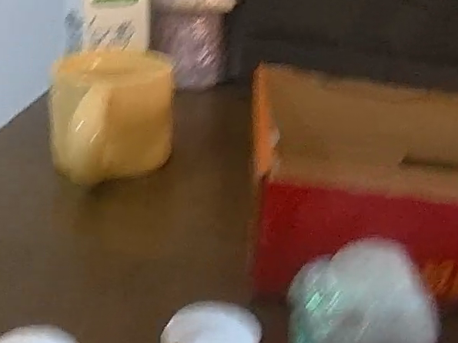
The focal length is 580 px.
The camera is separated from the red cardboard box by 48 centimetres.
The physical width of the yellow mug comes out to 9 centimetres.
